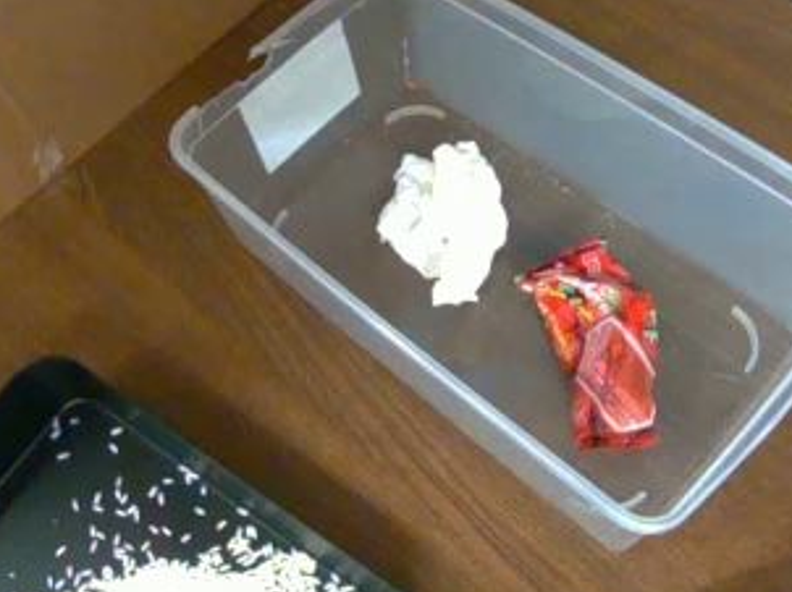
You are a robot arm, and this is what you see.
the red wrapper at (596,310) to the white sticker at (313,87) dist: 8.3 inches
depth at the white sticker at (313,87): 19.7 inches
